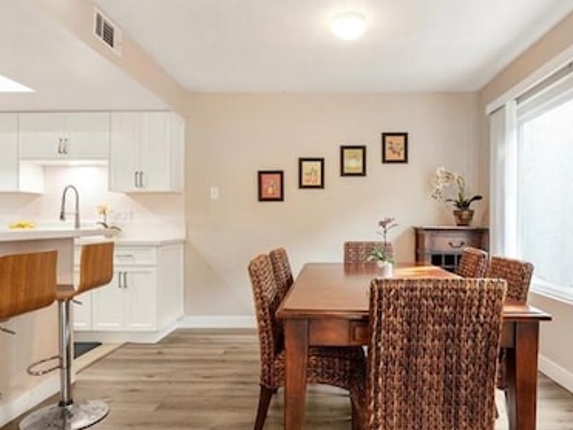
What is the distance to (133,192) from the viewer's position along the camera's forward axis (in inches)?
170

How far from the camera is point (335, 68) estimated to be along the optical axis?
11.9ft

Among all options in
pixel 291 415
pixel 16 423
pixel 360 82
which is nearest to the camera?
pixel 291 415

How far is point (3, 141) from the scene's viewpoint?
4212 mm

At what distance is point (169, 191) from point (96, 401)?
2.08m

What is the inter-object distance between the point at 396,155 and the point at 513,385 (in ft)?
10.1

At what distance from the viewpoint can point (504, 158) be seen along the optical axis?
3464 millimetres

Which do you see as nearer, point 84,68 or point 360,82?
point 84,68

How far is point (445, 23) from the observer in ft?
9.02

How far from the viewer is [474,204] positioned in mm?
4088

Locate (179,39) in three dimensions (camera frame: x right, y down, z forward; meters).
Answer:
(-0.77, -1.30, 3.15)

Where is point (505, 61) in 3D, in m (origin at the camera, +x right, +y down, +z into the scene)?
(1.88, -1.30, 3.33)

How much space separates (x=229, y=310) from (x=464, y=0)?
11.3 feet

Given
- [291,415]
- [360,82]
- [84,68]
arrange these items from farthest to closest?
[360,82] > [84,68] > [291,415]

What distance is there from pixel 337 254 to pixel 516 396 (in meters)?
2.88

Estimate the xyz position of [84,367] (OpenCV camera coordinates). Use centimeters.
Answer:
(-152, 116, 325)

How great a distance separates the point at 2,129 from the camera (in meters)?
4.21

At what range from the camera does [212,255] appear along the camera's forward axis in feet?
14.4

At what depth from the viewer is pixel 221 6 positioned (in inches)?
104

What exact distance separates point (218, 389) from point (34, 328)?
1171mm

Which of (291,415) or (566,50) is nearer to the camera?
(291,415)

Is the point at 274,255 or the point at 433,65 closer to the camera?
the point at 274,255

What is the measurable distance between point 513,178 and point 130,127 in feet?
11.8
